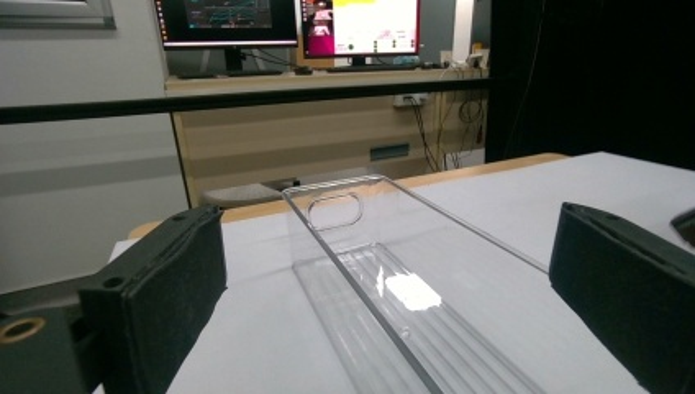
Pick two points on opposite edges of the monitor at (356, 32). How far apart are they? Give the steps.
Physical size: about 63.1 cm
Endpoints: (302, 32), (418, 32)
Apparent size = 418 - 302 = 116 px
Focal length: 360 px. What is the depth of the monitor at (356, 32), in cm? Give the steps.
Distance = focal length * physical size / apparent size = 360 * 63.1 / 116 = 195.8 cm
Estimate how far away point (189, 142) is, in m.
1.369
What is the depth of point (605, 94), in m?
1.426
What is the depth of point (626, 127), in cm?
136.9
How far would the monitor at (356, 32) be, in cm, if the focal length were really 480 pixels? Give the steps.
Distance = focal length * physical size / apparent size = 480 * 63.1 / 116 = 261.1 cm
